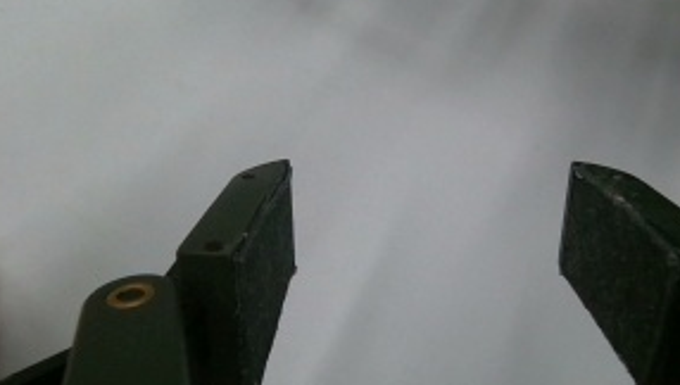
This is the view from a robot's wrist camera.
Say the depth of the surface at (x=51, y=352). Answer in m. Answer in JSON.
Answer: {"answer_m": 0.176}
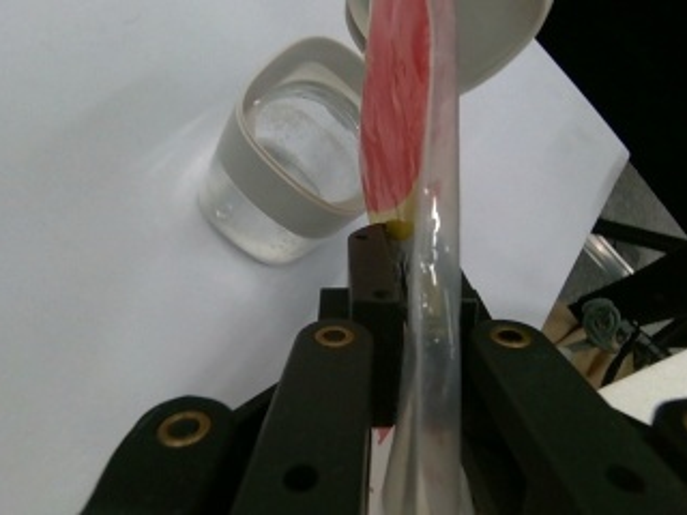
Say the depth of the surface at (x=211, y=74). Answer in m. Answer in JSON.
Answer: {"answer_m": 0.293}
